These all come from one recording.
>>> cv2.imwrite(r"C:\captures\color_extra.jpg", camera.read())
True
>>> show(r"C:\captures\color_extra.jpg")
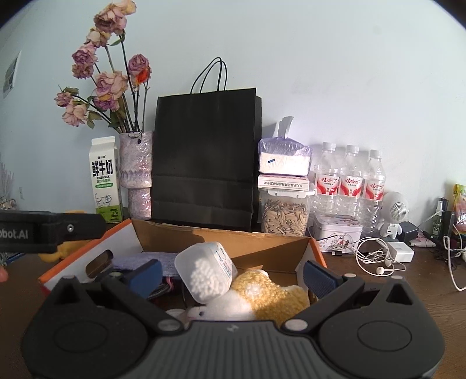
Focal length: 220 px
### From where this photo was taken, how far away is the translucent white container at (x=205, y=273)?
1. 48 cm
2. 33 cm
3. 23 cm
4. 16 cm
3

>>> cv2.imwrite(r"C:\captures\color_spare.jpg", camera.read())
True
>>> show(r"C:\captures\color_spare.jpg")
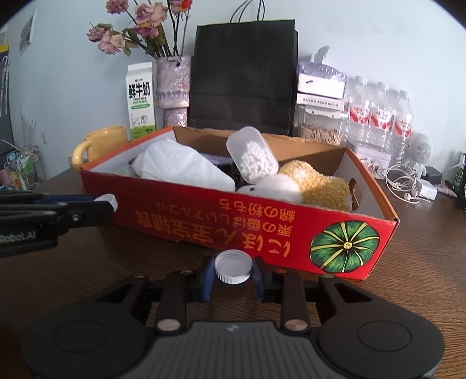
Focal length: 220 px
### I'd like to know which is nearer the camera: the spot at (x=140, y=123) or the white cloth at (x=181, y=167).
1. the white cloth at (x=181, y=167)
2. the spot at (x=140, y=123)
1

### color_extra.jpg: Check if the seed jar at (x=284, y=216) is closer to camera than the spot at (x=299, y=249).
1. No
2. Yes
1

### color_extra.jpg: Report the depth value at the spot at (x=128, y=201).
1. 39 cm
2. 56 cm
2

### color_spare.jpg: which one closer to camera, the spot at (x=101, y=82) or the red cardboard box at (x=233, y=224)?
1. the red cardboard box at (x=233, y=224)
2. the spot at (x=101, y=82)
1

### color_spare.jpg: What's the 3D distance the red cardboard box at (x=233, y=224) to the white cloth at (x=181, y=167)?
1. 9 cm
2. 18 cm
1

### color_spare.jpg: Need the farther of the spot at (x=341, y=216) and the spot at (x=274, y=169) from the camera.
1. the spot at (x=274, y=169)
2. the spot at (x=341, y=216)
1

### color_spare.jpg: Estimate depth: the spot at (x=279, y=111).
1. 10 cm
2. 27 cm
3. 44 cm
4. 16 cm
3

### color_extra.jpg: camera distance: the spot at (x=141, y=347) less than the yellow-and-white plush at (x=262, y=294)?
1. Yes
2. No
1

